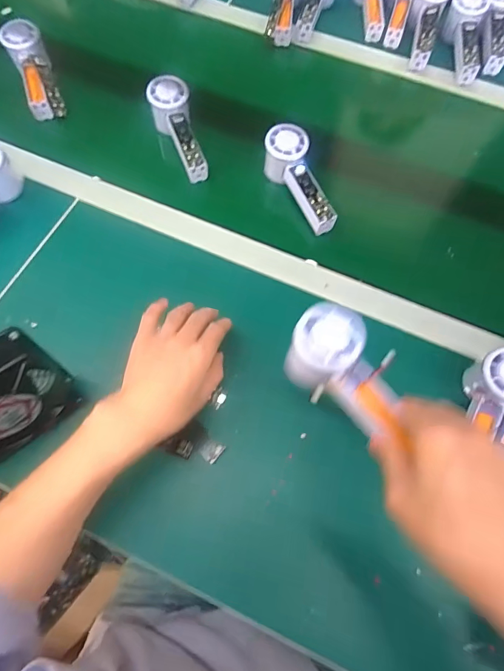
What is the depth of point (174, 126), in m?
0.560
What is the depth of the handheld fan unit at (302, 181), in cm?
54.1
